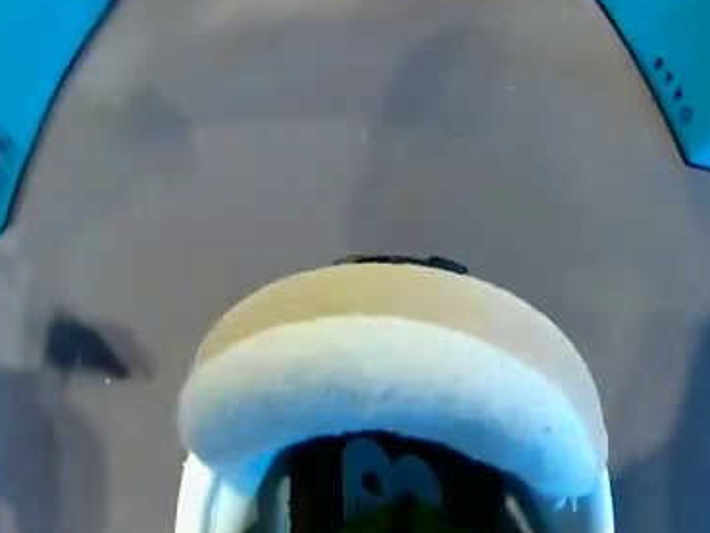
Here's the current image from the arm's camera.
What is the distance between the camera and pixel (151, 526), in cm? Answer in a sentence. The depth of pixel (151, 526) is 12.8 centimeters.
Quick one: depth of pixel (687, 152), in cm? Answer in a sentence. The range from the camera to pixel (687, 152) is 16.3 centimeters.
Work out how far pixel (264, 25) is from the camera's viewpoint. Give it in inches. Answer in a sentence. Looking through the camera, pixel (264, 25) is about 8.6 inches away.
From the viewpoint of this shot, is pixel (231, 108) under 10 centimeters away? Nope
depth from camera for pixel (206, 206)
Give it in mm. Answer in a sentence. Pixel (206, 206) has a depth from the camera of 174 millimeters.
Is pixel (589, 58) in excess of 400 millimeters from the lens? Nope
